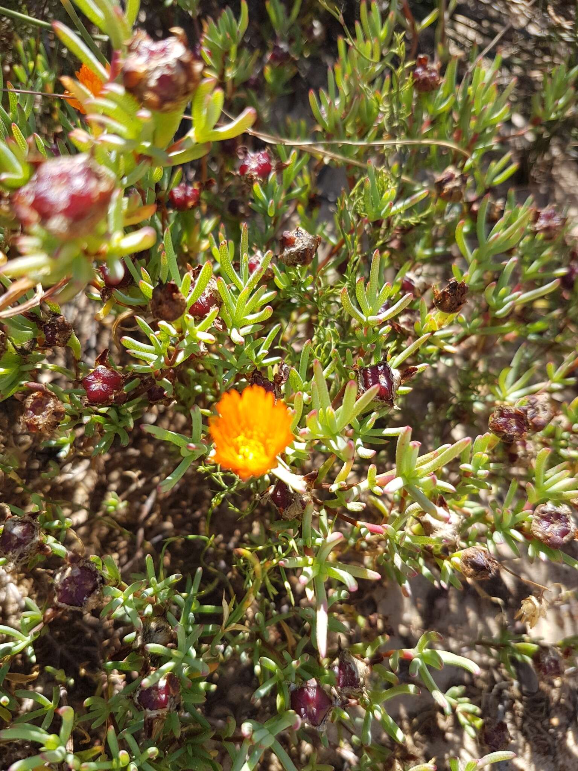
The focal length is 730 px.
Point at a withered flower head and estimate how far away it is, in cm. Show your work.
Pixel: (161, 71)
Endpoints: (141, 29), (178, 108)
Size in pixels = √((178 - 141)² + (108 - 29)²) = 87 px
Actual size ≈ 1.2 cm
Distance = focal length · actual size / size in pixels = 730 · 1.2 / 87 = 10.1 cm
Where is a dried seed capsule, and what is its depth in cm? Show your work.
Pixel: (66, 197)
Endpoints: (15, 214), (114, 180)
Size in pixels = √((114 - 15)² + (214 - 180)²) = 105 px
Actual size ≈ 1.3 cm
Distance = focal length · actual size / size in pixels = 730 · 1.3 / 105 = 9.0 cm
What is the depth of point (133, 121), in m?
0.102
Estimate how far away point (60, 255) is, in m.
0.095
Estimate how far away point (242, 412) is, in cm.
13.5
